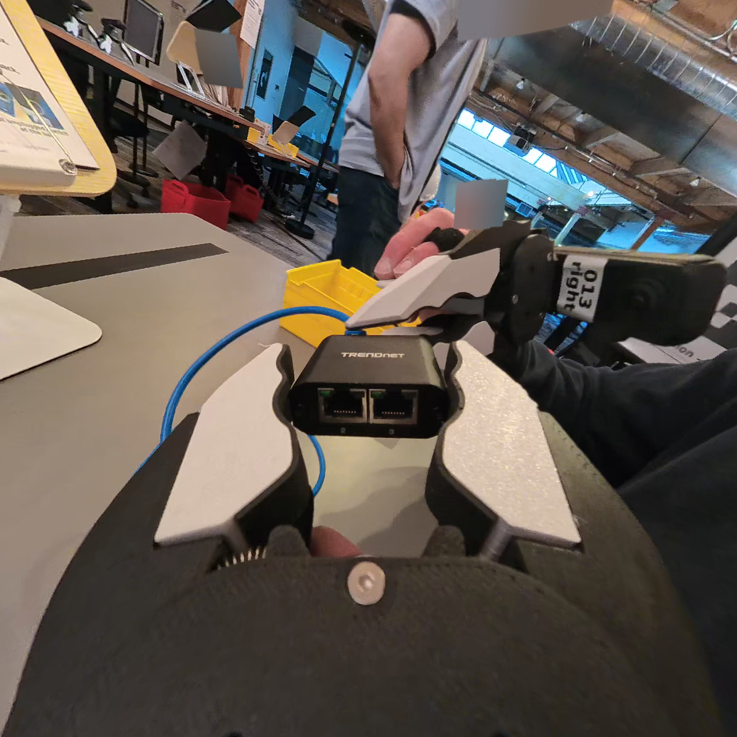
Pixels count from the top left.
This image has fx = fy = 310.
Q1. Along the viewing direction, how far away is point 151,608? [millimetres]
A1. About 49 mm.

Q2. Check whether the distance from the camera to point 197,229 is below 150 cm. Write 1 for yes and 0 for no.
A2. 1

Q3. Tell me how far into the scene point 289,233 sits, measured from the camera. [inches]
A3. Roughly 143.6 in from the viewpoint.

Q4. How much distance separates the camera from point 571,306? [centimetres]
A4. I'd estimate 20.9 cm.

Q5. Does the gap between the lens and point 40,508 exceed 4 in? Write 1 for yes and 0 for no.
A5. 1

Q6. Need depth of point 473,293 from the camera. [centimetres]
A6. Looks like 17.8 cm.

